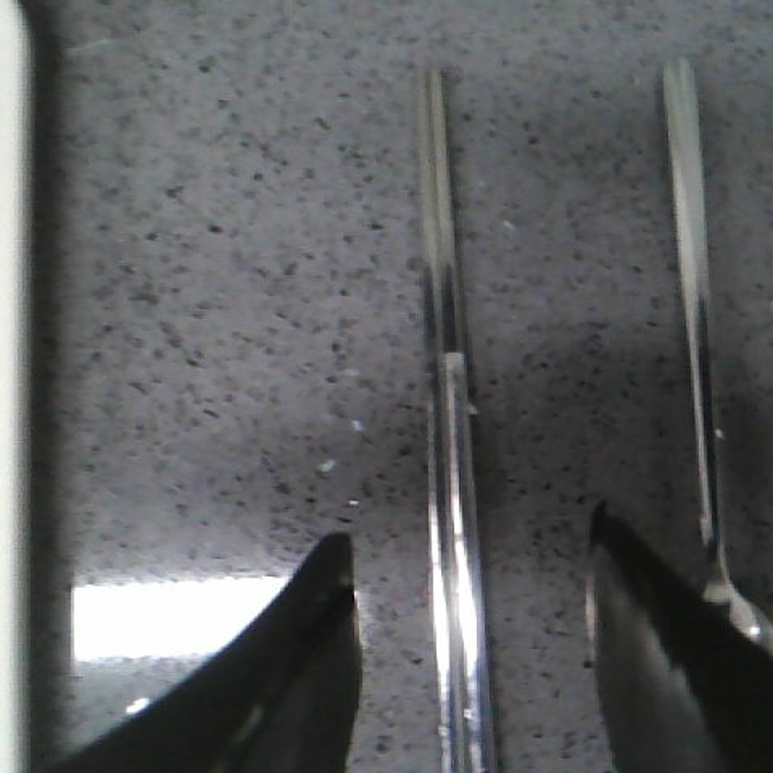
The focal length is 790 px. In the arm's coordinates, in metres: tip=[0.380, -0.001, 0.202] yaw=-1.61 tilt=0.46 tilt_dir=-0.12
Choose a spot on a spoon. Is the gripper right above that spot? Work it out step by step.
Spoon: at (680, 116)
Spot straight below the gripper: (463, 526)
Error right in the image ≈ 0.060 m
Error up in the image ≈ 0.106 m
Image right, in the arm's axes = (cos(yaw), sin(yaw)) = (cos(-1.61), sin(-1.61)) = (-0.039, -0.999)
Image up, in the arm's axes = (-sin(yaw), cos(yaw)) = (0.999, -0.039)
Move = error right × image right + error up × image up = 0.060 × (-0.039, -0.999) + 0.106 × (0.999, -0.039) = (0.104, -0.064) m
Goal = tip + move = (0.380, -0.001) + (0.104, -0.064) = (0.484, -0.065) m
Distance to move = √(0.104² + (-0.064)²) = 0.122 m
Lined up (within 0.02 m)? 0.122 ≥ 0.02, so no
